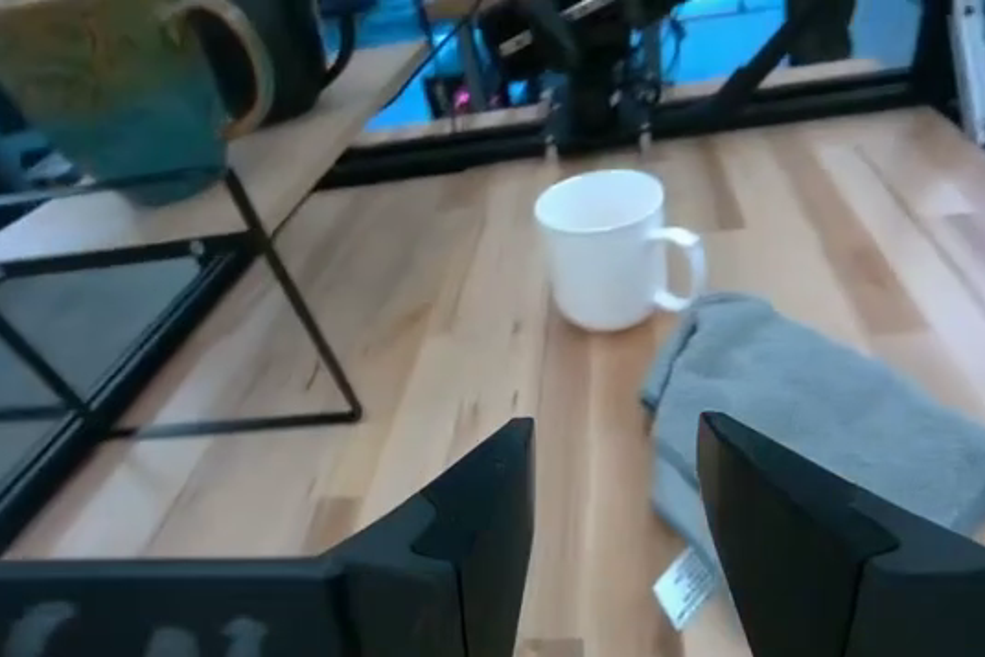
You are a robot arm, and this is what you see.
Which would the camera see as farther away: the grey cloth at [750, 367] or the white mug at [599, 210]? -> The white mug is deeper.
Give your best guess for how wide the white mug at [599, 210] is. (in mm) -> The white mug at [599, 210]: about 93mm.
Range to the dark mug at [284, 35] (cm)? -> Its depth is about 42.2cm.
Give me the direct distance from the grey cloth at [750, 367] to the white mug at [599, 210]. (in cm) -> ~15.8cm
